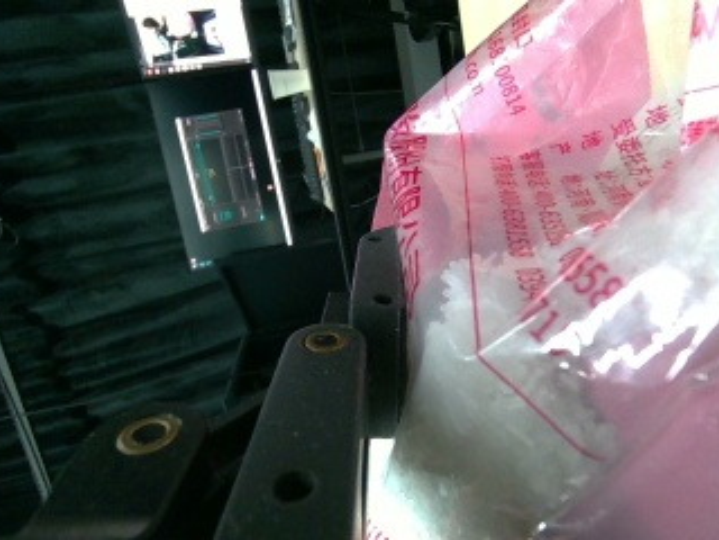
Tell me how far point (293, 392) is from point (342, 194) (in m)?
1.200

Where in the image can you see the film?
(625,293)

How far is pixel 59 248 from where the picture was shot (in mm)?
2205

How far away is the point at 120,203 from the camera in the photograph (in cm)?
217.3

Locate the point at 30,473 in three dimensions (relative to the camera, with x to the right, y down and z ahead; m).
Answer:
(-1.518, 0.946, 2.410)

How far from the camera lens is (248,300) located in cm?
191.1

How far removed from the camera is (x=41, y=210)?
2.171m

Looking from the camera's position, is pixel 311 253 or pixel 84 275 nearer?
pixel 311 253

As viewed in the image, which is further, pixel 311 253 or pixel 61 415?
pixel 61 415

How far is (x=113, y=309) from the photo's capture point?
2263mm

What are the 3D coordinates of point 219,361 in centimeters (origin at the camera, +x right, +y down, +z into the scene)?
(-63.6, 41.9, 231.3)

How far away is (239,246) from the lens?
1.796 meters

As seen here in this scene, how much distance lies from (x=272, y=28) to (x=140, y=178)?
0.909m

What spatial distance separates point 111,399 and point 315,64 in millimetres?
1863

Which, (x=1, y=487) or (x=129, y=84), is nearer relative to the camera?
(x=129, y=84)

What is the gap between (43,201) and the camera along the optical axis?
216.4 cm

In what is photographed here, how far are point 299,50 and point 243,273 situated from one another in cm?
81.3

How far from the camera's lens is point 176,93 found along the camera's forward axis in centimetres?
168.8
